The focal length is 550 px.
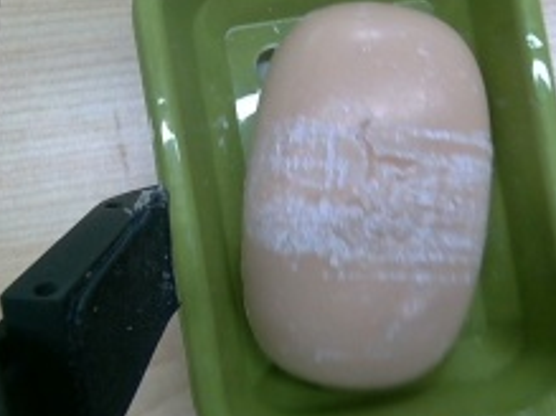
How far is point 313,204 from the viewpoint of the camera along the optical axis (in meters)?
0.12

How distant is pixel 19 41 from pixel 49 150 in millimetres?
33

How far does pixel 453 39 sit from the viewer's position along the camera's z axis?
0.421 ft

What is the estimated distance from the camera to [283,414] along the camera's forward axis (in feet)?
0.44

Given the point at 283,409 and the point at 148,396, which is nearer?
the point at 283,409

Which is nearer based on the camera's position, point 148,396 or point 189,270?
point 189,270

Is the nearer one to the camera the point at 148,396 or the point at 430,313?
the point at 430,313

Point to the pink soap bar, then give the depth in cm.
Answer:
(366, 194), 12.1 cm

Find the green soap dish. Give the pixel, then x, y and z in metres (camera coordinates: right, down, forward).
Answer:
(534,211), at (0.062, 0.001, 0.128)

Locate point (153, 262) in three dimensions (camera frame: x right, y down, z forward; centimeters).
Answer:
(-2.1, 0.9, 9.4)

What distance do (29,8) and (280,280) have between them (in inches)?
4.42

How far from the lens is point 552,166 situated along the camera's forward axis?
123 millimetres

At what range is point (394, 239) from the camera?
0.12 metres

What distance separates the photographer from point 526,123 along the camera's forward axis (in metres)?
0.13

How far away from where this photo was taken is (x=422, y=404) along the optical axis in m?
0.13

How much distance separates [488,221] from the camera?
0.459ft

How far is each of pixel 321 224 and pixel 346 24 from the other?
4.7 centimetres

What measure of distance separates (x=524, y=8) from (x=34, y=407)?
12.3cm

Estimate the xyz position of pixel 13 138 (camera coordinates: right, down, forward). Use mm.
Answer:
(-75, -20, 165)
